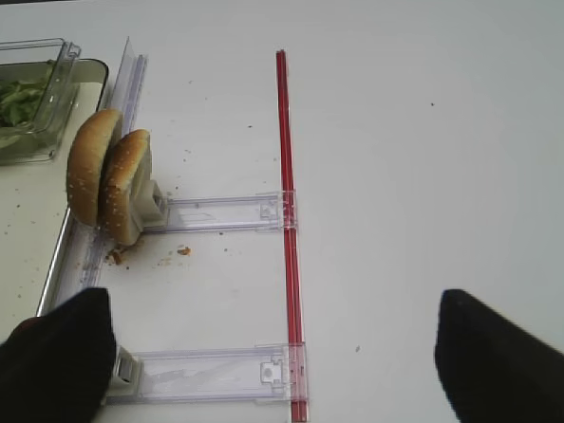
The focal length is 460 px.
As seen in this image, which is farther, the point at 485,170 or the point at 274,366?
the point at 485,170

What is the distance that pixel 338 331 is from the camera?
13.64 inches

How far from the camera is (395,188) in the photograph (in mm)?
419

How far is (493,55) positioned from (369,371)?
37.9 centimetres

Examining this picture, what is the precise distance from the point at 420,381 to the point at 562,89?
34.6 centimetres

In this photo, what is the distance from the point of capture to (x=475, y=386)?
0.334 ft

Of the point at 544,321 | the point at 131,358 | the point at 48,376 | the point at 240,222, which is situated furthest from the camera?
the point at 240,222

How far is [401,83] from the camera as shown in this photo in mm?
497

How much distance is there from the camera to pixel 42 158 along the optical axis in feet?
1.483

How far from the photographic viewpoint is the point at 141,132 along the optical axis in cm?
36.1

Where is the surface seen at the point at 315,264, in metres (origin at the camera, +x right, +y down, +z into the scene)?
(0.027, 0.043, 0.379)

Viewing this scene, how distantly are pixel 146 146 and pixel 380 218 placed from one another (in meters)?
0.202

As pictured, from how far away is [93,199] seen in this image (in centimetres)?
32.5

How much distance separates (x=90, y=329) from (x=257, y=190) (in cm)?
32.2

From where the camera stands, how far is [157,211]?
15.09 inches

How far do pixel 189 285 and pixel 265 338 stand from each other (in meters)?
0.076

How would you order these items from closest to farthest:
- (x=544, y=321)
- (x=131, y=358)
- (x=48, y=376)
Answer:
(x=48, y=376)
(x=131, y=358)
(x=544, y=321)

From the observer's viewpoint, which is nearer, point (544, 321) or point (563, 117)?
point (544, 321)

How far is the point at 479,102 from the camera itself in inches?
18.69

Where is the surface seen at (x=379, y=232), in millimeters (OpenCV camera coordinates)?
(82, 18, 394)

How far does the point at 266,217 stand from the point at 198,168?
0.288ft

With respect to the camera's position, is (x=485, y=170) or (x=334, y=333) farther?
(x=485, y=170)

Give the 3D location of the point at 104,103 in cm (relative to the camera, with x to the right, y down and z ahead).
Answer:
(-18.6, -11.3, 48.4)
